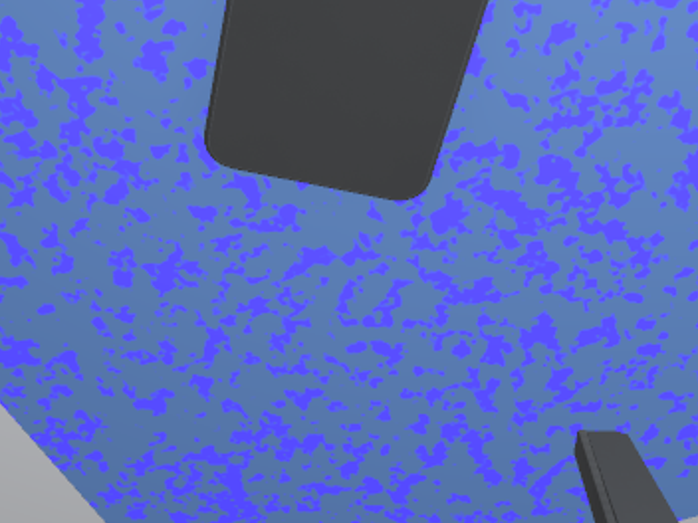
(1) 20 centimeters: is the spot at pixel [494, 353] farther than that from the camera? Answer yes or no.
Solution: yes
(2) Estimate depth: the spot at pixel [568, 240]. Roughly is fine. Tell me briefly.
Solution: 31 centimeters.
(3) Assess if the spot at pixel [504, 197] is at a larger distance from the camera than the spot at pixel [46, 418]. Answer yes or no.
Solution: no
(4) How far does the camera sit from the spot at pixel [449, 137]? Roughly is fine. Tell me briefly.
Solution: 29 centimeters from the camera.
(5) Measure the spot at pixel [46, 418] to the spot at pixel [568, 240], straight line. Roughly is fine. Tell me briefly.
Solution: About 21 centimeters.
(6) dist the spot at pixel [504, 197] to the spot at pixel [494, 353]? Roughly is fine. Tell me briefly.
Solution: Roughly 7 centimeters.
